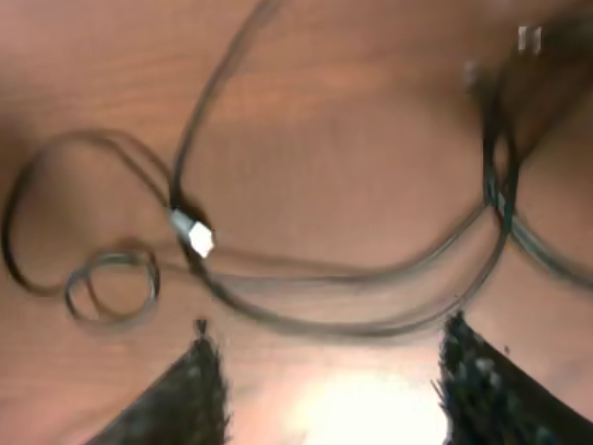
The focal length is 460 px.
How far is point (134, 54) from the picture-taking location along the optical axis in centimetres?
36.1

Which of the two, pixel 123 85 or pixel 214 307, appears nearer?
pixel 214 307

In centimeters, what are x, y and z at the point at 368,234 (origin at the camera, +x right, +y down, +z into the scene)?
(4.6, 0.8, 29.0)

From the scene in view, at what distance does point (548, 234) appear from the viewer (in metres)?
0.255

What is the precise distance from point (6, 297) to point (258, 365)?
0.230m

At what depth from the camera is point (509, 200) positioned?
0.263 m

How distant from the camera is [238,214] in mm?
322

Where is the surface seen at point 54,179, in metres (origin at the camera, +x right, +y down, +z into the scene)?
(-0.197, -0.035, 0.380)

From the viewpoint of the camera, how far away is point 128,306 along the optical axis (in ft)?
1.143

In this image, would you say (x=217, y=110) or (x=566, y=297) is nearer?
(x=566, y=297)

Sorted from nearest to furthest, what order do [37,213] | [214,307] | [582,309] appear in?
[582,309]
[214,307]
[37,213]

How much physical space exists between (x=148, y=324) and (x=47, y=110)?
0.201 metres

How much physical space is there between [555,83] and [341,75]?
0.430 ft

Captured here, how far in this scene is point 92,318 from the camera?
1.177 ft

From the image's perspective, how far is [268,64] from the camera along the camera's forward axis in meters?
0.321

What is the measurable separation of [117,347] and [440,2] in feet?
1.087

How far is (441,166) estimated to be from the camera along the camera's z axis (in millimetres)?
277

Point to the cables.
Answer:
(352, 317)
